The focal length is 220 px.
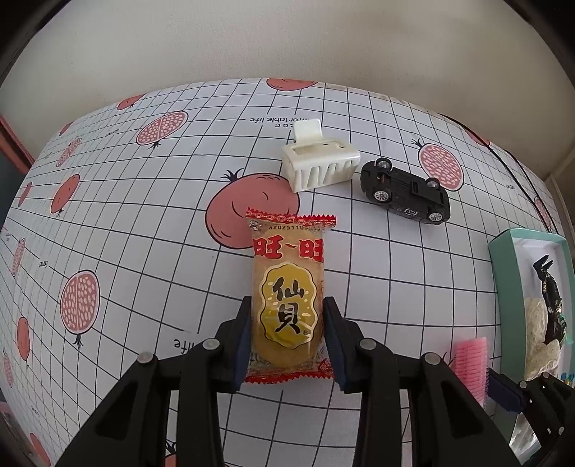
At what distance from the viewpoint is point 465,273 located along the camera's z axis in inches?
5.36

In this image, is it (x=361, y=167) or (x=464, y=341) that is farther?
(x=361, y=167)

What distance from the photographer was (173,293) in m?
0.135

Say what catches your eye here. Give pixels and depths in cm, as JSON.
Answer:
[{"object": "yellow snack packet", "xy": [287, 305], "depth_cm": 10.3}, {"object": "white tablecloth", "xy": [143, 223], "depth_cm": 15.7}]

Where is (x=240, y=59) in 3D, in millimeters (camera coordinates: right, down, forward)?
(-79, -319, 269)

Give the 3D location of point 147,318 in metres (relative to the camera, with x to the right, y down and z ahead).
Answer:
(-0.098, 0.050, 0.127)

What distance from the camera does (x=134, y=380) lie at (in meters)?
0.052

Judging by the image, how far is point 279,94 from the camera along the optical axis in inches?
8.80

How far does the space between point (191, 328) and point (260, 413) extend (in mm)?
70

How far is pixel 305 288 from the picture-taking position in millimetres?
108

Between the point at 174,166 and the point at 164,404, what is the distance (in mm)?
193

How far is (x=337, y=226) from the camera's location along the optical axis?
152 millimetres

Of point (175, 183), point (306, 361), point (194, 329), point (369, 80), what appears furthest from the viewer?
point (369, 80)

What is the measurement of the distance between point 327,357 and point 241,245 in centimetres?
9.0

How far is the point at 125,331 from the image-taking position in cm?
12.3

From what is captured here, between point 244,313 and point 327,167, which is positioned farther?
point 327,167

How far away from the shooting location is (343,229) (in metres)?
0.152

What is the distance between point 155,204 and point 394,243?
19.4cm
